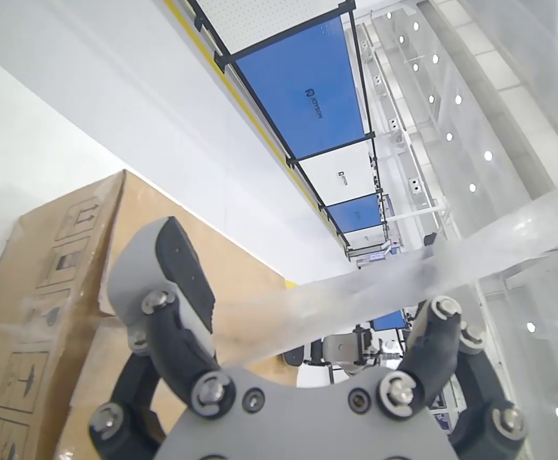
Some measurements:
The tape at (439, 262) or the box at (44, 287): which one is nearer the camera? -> The tape.
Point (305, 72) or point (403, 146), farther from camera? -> Point (403, 146).
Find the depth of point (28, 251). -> 0.22 m.
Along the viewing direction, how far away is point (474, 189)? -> 5.41 m.
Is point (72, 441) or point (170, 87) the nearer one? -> Point (72, 441).
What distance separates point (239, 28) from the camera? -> 1.78 m.
